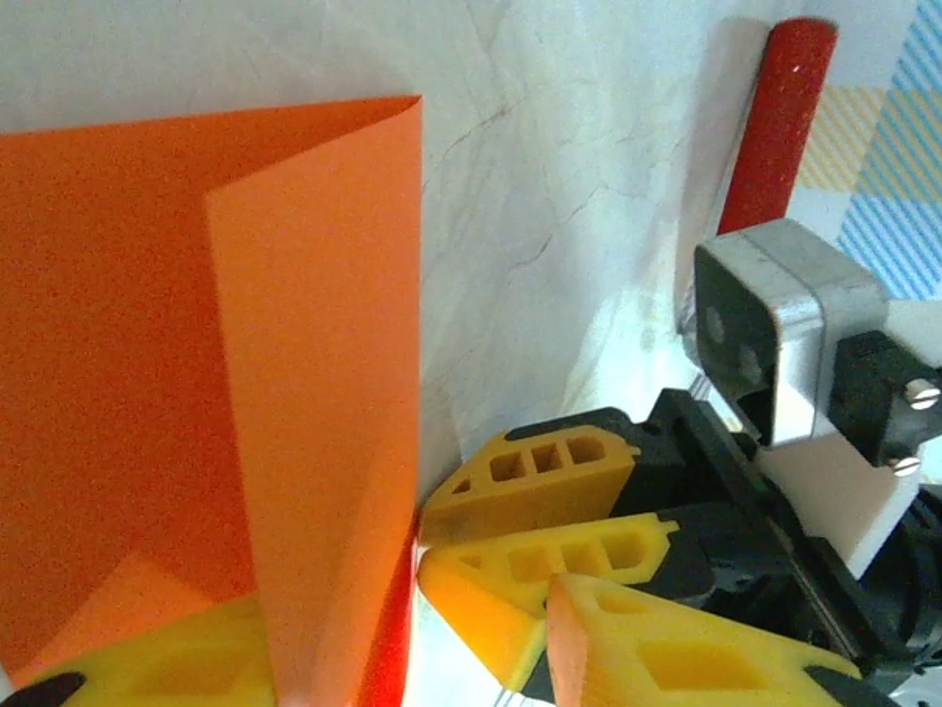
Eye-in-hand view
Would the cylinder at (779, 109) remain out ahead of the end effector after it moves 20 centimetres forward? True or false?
True
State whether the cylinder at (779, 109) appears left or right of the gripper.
right
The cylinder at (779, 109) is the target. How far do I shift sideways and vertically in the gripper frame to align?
Right: 21.9 centimetres / up: 5.6 centimetres
